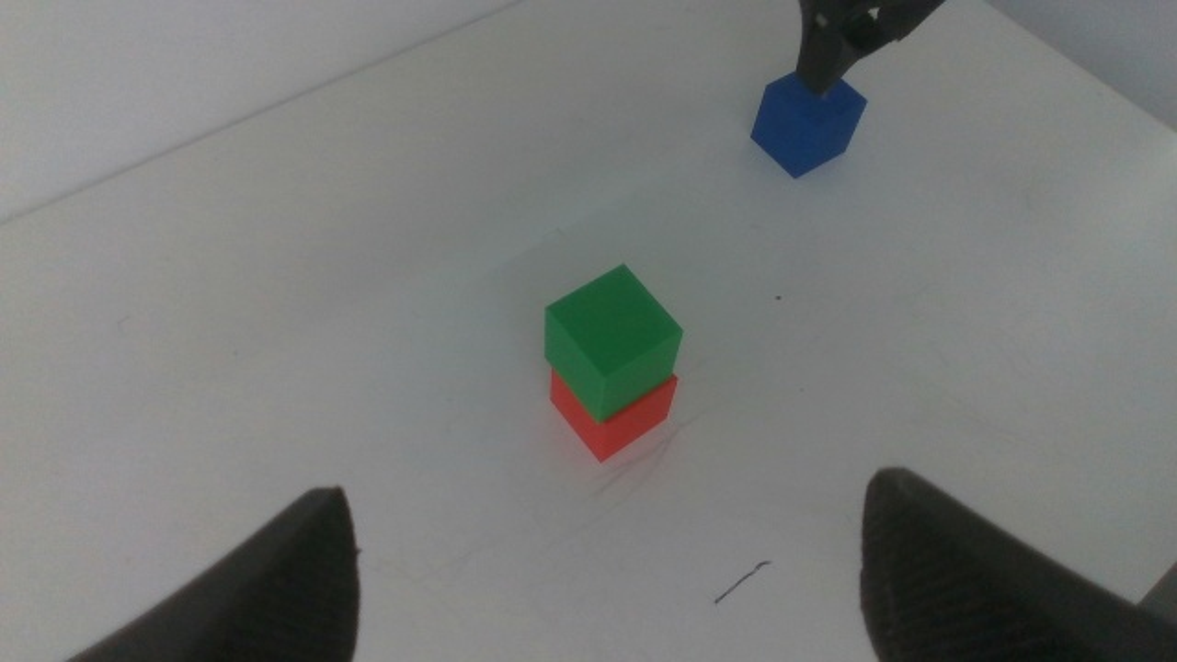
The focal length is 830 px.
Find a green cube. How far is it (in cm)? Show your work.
Position in the image: (613, 326)
Opposite edges: (560, 374), (663, 306)
Apparent span = √((663 − 560)² + (374 − 306)²) = 123 px
True span ≈ 6.5 cm
Distance from the camera = focal length × true span / apparent span = 830 × 6.5 / 123 = 43.9 cm
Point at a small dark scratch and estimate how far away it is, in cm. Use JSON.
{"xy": [729, 591], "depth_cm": 44.8}
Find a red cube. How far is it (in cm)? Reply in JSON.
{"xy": [620, 420], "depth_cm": 44.6}
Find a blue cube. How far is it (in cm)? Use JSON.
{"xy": [808, 122], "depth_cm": 58.4}
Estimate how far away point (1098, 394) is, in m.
0.52
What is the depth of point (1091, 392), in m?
0.52
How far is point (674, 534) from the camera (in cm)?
46.5
